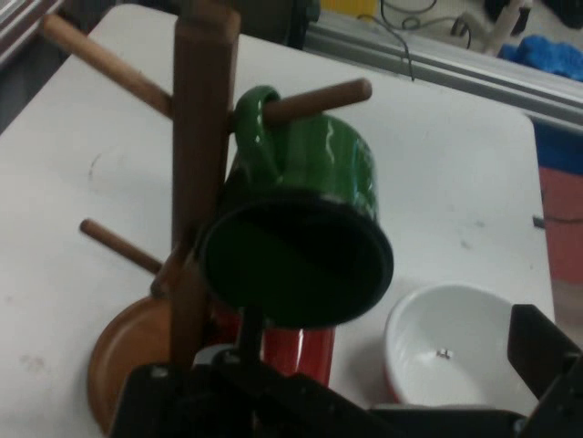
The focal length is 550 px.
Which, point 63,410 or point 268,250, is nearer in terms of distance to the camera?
point 268,250

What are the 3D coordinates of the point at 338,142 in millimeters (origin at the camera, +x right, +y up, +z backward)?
(22, 36, -266)

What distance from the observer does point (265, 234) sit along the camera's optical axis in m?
0.32

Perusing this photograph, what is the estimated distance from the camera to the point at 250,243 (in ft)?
1.03

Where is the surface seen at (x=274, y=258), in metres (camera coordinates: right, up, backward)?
(-0.010, -0.023, -0.315)

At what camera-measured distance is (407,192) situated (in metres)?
0.64

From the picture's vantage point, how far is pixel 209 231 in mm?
244

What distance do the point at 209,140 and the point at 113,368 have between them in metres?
0.27

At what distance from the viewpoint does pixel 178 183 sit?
0.26 meters

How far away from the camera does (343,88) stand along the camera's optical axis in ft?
0.73

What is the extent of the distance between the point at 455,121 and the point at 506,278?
0.820 ft

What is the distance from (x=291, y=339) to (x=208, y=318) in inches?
2.22

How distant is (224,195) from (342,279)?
8.1cm

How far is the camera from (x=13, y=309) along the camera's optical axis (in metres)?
0.47

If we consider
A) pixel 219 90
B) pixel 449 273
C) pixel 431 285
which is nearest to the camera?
pixel 219 90

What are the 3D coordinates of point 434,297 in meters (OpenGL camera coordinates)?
(0.122, -0.068, -0.475)

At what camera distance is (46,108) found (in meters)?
0.63

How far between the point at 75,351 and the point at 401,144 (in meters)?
0.44

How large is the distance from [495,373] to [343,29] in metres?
0.60

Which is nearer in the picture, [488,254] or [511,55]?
[488,254]

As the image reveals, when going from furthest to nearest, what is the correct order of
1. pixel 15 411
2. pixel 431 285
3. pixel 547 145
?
pixel 547 145 → pixel 431 285 → pixel 15 411

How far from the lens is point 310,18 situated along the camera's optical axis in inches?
32.10

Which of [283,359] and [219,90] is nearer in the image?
[219,90]
